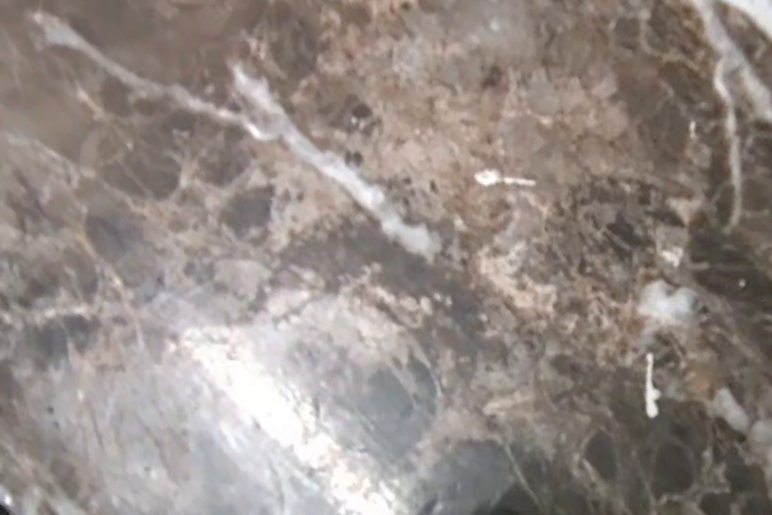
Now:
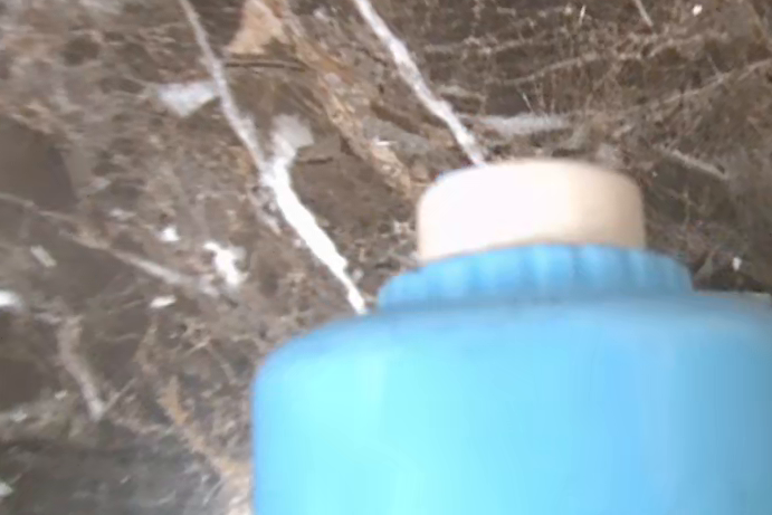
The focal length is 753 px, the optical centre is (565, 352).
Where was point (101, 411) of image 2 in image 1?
out of view
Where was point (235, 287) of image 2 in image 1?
out of view
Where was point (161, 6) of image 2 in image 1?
out of view
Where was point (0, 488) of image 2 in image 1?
out of view
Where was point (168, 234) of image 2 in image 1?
out of view
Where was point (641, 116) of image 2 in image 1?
out of view
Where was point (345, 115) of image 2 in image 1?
out of view
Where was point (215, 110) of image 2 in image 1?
out of view
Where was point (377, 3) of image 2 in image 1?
out of view
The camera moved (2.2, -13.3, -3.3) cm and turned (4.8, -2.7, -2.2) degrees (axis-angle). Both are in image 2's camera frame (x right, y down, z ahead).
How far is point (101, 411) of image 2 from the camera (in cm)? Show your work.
Same point in image 1: out of view, so can't triangulate
Estimated depth ≈ 18.4 cm
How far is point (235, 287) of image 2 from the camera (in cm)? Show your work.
Same point in image 1: out of view, so can't triangulate
Estimated depth ≈ 18.4 cm
